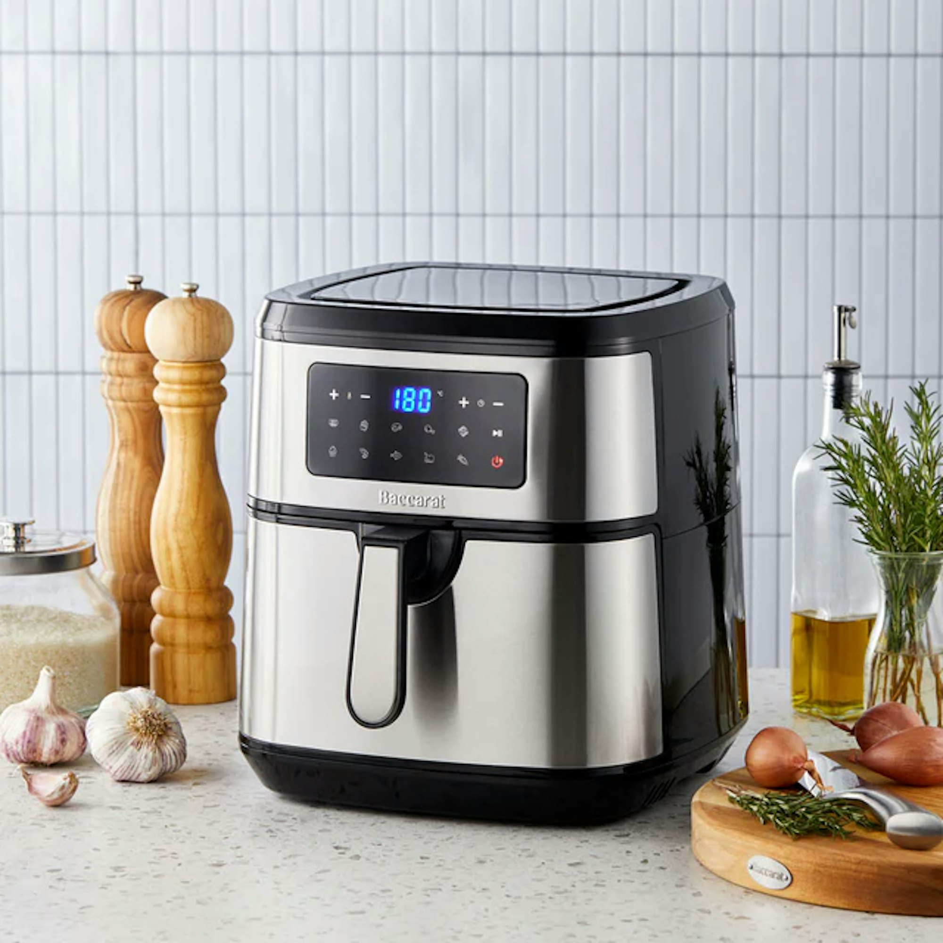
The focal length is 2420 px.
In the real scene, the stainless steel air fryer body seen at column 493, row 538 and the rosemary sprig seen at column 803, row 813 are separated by 0.26 m, point to point.
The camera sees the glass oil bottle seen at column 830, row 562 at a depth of 1.77 m.
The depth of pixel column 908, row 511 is 1.63 m.
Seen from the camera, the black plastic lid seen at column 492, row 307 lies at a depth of 1.54 m.
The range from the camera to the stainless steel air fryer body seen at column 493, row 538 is 1.53 m.
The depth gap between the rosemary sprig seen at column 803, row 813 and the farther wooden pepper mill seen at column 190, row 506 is 0.35 m.
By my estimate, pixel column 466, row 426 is 1.53 m from the camera.
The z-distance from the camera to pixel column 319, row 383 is 1.56 m.
